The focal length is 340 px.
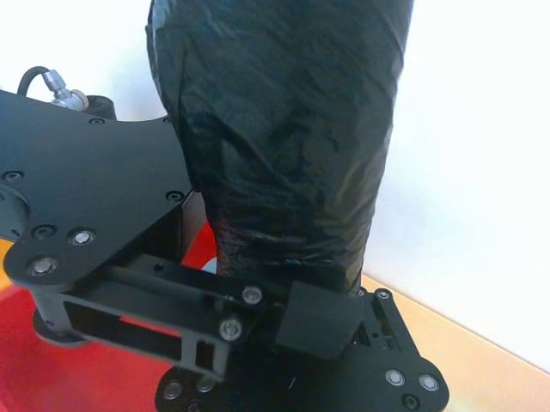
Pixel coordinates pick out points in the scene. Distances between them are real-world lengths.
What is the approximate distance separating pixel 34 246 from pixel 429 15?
0.219 meters

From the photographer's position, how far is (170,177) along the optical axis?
0.368ft

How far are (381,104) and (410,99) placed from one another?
0.520 ft

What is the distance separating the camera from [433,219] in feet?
0.826

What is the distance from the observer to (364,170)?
0.091m

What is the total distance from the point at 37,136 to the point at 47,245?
1.53 inches

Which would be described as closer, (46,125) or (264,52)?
(264,52)

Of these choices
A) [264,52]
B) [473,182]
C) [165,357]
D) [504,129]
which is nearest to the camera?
[264,52]

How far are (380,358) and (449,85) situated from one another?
169 mm

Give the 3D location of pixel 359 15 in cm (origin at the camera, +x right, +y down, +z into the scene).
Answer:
(1.7, -4.0, 7.0)

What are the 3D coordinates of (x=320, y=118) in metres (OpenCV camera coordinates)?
(0.010, -0.021, 0.079)

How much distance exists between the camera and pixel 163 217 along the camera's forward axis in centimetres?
9.9

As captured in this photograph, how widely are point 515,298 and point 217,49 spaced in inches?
10.47

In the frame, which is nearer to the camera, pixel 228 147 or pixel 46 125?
pixel 228 147

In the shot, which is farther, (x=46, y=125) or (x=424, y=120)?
(x=424, y=120)

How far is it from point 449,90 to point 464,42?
1.06 inches

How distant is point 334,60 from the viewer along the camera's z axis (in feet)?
0.240

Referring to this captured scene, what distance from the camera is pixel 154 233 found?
98 millimetres

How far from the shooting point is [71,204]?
9.5 centimetres

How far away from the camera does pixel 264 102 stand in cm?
7.7

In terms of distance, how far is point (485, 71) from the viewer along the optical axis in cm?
18.7

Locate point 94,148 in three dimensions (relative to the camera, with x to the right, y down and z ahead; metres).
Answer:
(-0.056, -0.018, 0.103)

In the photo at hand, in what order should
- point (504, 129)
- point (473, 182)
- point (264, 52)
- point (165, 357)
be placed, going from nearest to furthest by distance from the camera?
point (264, 52)
point (165, 357)
point (504, 129)
point (473, 182)
